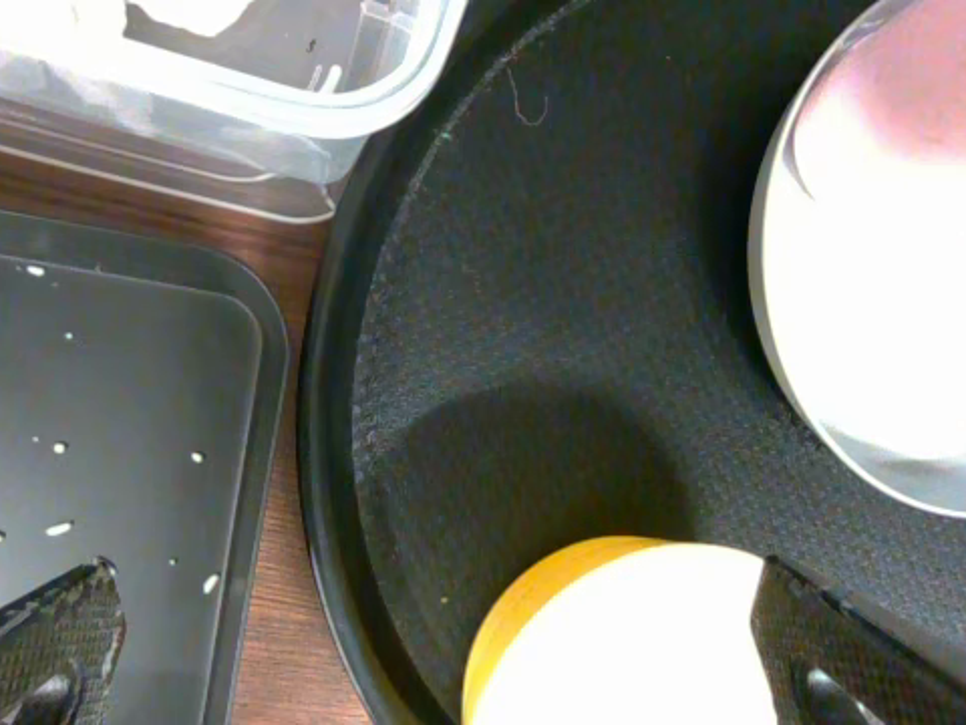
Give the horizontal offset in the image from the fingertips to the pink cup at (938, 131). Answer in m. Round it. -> right: 0.13 meters
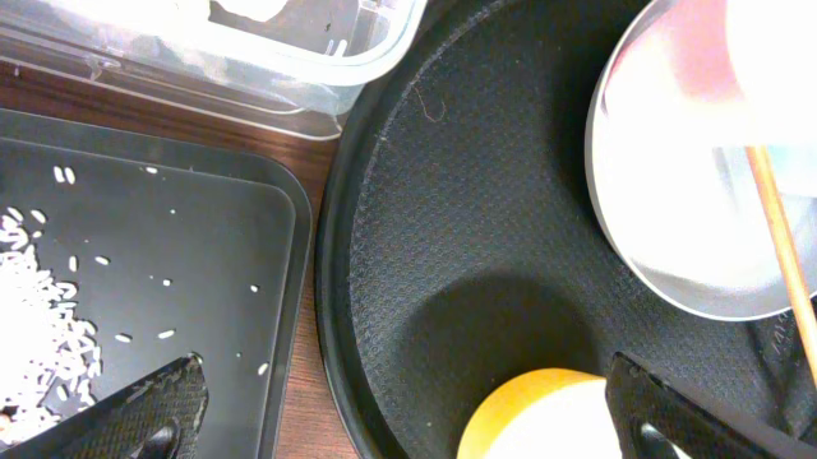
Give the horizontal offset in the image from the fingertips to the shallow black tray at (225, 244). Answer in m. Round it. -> left: 0.08 meters
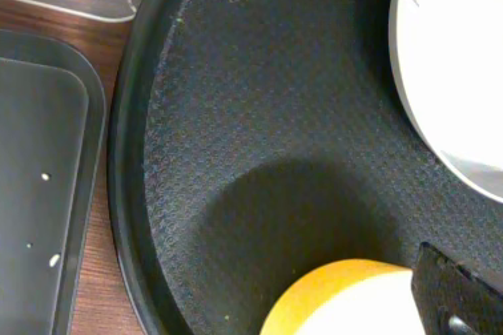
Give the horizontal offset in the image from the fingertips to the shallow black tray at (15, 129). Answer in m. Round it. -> left: 0.09 meters
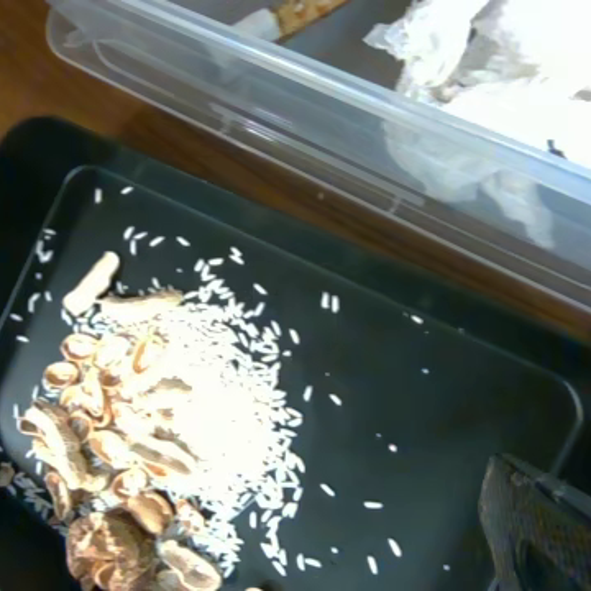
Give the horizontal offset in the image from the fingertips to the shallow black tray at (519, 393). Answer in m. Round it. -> right: 0.11 meters
